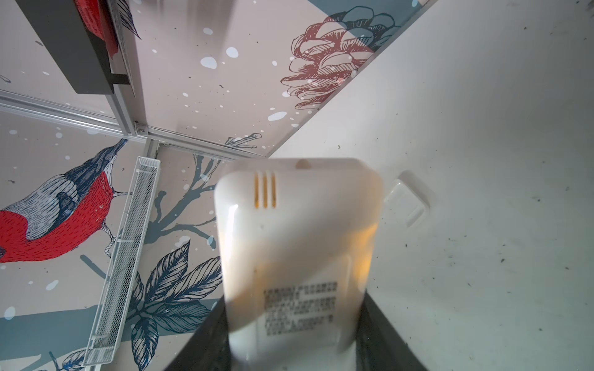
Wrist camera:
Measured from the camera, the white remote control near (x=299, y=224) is 62mm away.
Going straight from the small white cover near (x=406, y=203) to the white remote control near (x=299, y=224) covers 230mm.
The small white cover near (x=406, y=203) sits 250mm from the camera.
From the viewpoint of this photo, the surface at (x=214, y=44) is 390mm away.
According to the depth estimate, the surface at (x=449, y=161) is 219mm from the camera.
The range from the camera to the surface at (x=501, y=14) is 199mm.
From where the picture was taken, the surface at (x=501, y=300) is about 168mm away.
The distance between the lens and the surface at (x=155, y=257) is 622mm.
